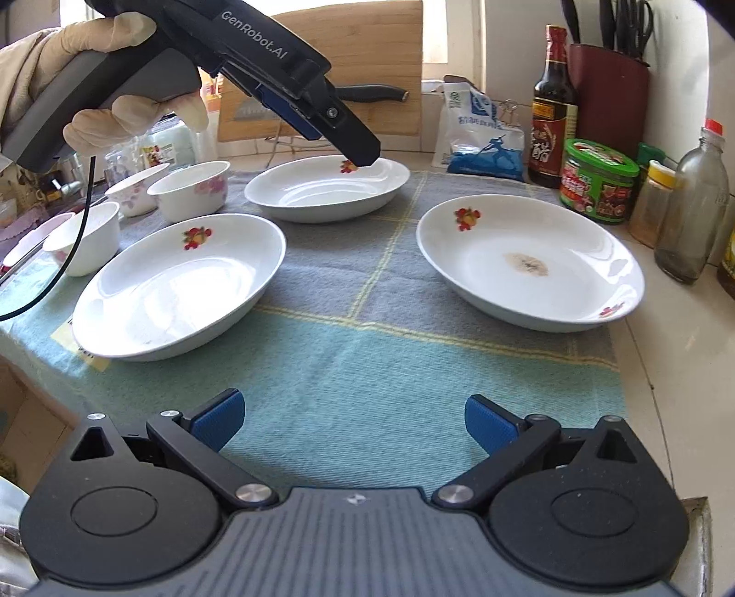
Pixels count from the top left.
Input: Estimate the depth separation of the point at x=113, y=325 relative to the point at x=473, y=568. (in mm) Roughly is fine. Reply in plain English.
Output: Taking the point at x=473, y=568 as the reference, the point at x=113, y=325 is farther away by 184 mm.
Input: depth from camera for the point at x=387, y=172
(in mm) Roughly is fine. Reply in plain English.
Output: Measured from the camera, the point at x=387, y=172 is 387 mm away.
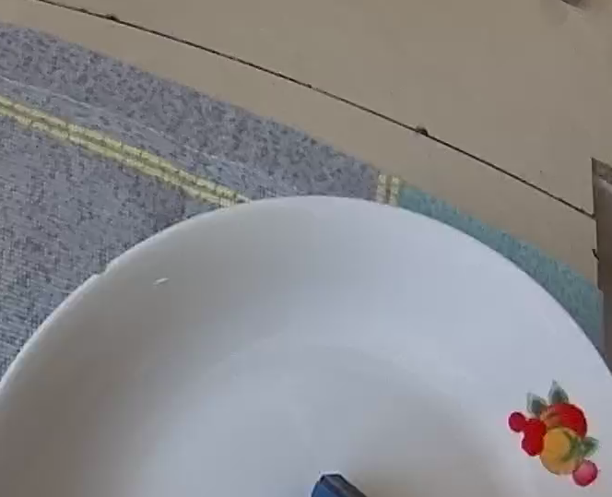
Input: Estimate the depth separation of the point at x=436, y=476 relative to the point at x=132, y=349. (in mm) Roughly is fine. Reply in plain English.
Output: Taking the point at x=132, y=349 as the reference, the point at x=436, y=476 is farther away by 28 mm.
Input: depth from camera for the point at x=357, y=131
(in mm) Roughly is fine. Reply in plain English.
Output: Measured from the camera, the point at x=357, y=131 is 235 mm away.
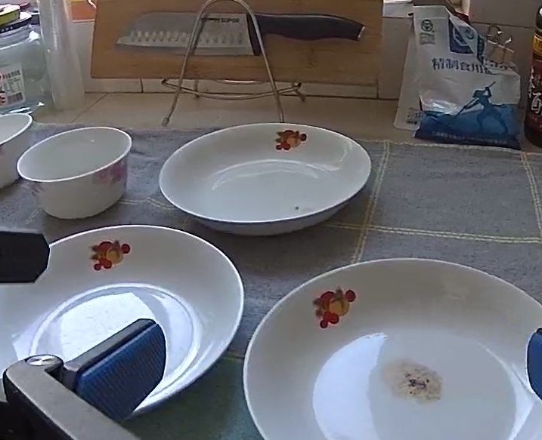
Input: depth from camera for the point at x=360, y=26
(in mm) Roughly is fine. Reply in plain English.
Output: Measured from the camera, the point at x=360, y=26 is 570 mm away.
